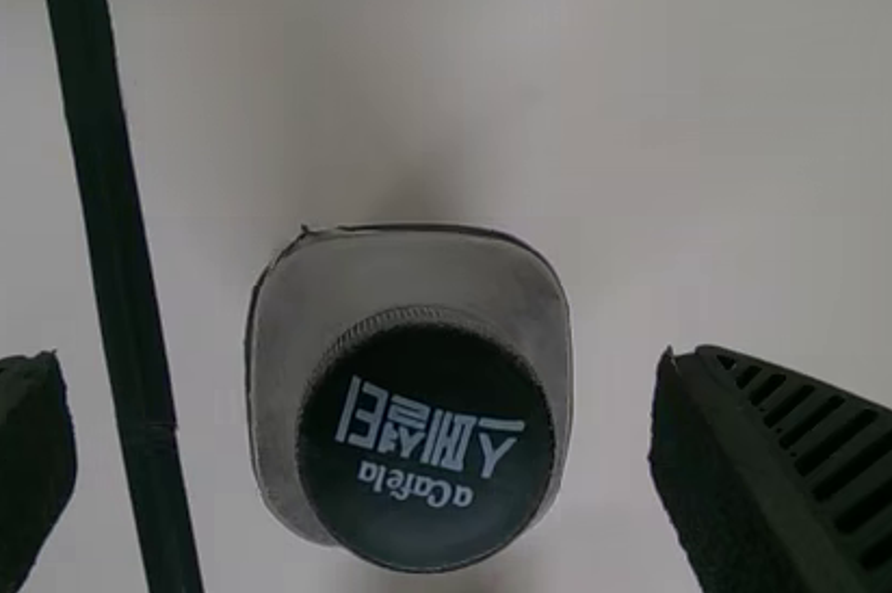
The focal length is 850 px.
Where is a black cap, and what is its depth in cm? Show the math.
Location: (425, 427)
Edge pixels: (427, 308), (427, 570)
Apparent span = 570 - 308 = 262 px
True span: about 3.9 cm
Depth = focal length * true span / apparent span = 850 * 3.9 / 262 = 12.7 cm
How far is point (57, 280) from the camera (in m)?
0.280
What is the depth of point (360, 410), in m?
0.124
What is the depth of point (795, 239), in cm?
29.4
